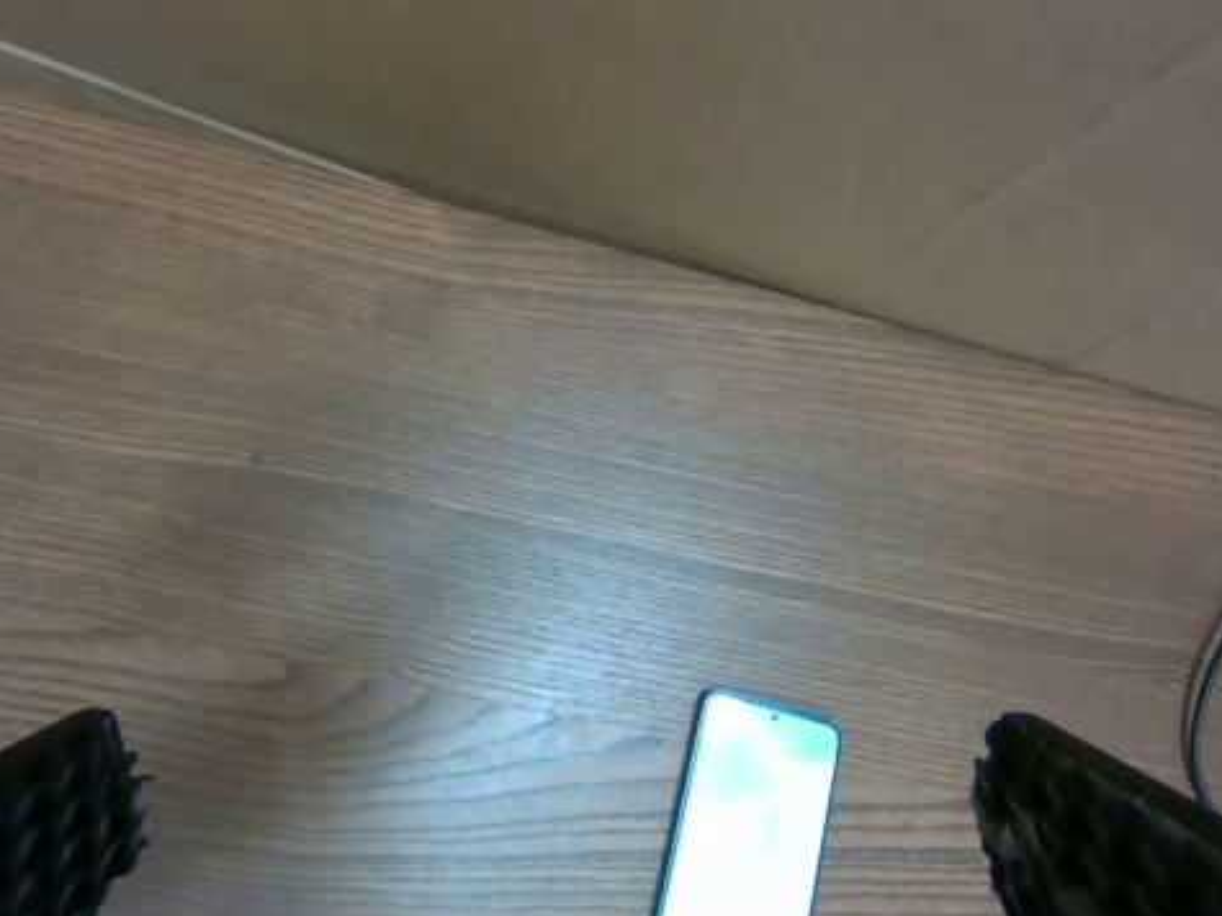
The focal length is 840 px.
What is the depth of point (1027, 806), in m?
0.083
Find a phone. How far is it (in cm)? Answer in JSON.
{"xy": [752, 819], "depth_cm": 40.6}
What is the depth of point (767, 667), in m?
0.433
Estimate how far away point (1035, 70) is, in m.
0.292
